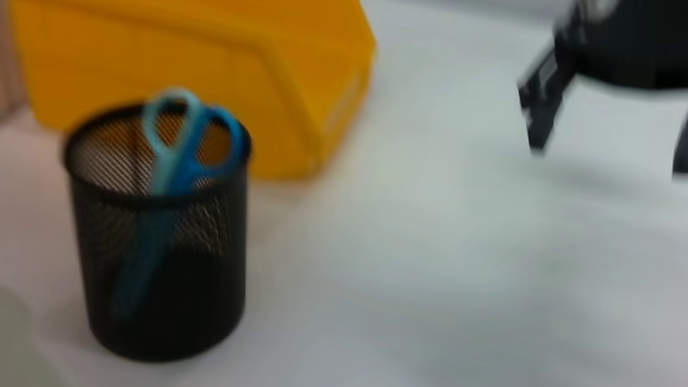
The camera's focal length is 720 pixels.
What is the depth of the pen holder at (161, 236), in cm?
32.0
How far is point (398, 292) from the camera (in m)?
0.415
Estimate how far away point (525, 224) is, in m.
0.485
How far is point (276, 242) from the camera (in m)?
0.439
